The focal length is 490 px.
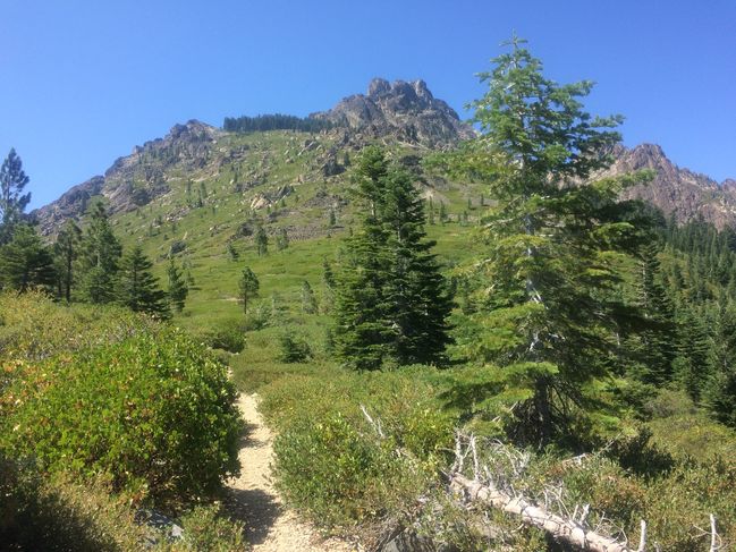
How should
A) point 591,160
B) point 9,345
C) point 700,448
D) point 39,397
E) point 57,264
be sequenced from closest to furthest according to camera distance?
point 39,397 < point 591,160 < point 9,345 < point 700,448 < point 57,264

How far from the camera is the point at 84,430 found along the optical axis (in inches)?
279

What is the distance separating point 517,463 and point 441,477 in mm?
1175

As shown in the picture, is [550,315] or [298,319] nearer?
[550,315]

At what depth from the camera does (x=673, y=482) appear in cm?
766

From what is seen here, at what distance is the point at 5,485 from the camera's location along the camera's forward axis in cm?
476

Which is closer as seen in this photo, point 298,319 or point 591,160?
point 591,160

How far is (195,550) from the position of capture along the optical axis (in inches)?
233

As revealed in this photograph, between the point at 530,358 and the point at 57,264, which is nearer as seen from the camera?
the point at 530,358

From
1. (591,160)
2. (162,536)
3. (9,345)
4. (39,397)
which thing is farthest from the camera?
(9,345)

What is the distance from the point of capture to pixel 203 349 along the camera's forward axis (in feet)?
50.2

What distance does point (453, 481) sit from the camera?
7.03 m

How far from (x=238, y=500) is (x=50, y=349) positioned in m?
6.73

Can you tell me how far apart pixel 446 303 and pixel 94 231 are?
165 feet

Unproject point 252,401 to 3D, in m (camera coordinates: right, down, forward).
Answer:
(-4.46, 4.85, 18.86)

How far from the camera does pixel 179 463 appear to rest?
7703 mm

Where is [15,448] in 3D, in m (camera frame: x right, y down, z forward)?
(-5.00, 2.44, 6.94)

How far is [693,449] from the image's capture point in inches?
600

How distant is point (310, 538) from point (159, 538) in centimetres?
294

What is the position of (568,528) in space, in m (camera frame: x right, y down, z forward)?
(2.32, 2.92, 5.65)

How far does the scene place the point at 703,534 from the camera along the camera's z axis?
574 centimetres

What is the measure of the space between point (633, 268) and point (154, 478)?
2040 inches

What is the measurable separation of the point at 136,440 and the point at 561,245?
7.96 meters
